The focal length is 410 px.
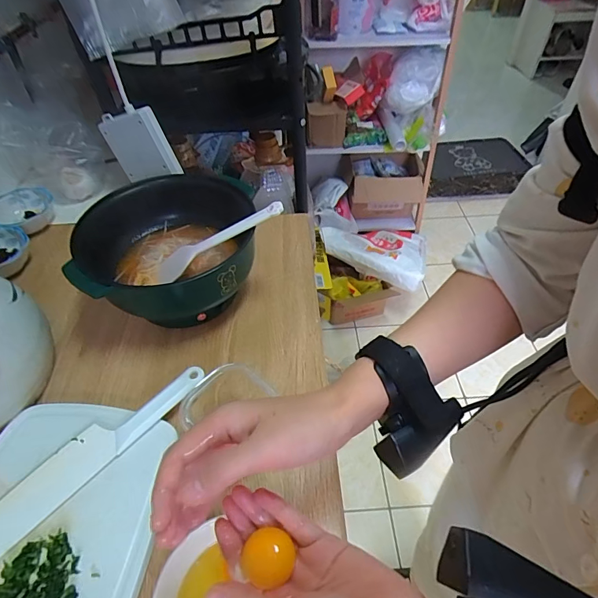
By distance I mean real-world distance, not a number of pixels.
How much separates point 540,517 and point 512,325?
0.478 feet

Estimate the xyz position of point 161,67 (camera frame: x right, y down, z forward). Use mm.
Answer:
(-220, -371, 653)

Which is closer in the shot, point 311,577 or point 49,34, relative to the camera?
point 311,577

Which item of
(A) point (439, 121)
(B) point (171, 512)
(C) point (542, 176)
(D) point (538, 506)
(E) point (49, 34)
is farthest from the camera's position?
(A) point (439, 121)

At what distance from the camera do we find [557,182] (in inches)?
10.38

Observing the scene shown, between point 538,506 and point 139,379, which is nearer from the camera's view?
point 538,506

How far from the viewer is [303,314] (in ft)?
1.869

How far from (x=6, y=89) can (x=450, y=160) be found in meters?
1.926

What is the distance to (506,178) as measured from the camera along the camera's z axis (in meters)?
1.943

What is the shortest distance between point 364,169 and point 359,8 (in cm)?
54.1

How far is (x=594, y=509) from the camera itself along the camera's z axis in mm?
267

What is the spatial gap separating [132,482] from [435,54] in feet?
4.726

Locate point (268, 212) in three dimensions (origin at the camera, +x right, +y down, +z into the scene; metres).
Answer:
(-0.037, -0.105, 0.493)

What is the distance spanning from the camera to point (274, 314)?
22.41 inches

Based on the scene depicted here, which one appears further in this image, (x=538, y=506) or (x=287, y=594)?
(x=538, y=506)

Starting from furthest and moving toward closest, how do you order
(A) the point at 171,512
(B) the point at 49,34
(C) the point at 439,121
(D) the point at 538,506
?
(C) the point at 439,121, (B) the point at 49,34, (D) the point at 538,506, (A) the point at 171,512

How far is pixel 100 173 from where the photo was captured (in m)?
0.770

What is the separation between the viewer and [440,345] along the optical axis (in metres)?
0.312

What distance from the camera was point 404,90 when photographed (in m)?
1.311

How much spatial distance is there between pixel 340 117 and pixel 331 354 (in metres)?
0.789

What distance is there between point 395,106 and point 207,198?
3.419 feet

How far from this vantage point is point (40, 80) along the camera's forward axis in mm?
795

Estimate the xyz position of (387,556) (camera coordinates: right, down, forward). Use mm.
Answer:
(217, 635, 1005)
